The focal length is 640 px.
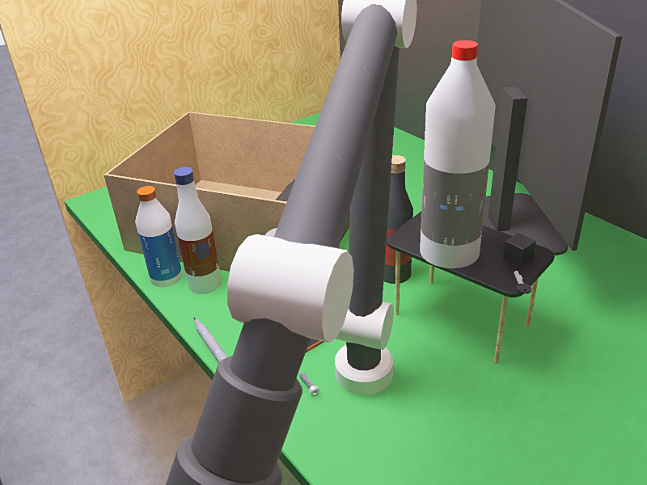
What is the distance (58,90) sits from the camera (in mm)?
1344

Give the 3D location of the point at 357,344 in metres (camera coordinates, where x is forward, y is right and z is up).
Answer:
(0.894, 0.048, -0.143)

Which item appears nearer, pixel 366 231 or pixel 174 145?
pixel 366 231

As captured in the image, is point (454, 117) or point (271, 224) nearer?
point (454, 117)

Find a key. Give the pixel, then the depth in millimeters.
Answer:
(521, 284), 883 millimeters

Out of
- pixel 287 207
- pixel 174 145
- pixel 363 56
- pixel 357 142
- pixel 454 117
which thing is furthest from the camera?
pixel 174 145

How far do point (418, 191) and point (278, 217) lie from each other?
1.437ft

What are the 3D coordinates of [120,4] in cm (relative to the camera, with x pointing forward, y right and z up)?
(134.6, -42.6, 50.0)

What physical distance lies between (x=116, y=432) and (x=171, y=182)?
77.5 centimetres

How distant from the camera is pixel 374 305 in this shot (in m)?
0.866

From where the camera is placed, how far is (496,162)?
120.7 centimetres

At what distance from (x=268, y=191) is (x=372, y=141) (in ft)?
2.235

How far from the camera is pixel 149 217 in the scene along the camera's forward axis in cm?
108.9

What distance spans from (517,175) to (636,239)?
26.6 centimetres

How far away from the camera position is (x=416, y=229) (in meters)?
1.016

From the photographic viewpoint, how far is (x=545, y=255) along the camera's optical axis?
94.3 centimetres

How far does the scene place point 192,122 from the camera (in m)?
1.408

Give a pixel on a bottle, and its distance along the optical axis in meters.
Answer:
[157, 240], 1.108 meters

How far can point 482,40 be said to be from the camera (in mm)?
1296

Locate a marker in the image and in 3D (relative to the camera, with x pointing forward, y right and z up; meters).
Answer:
[209, 341], at (1.016, -0.180, -0.157)
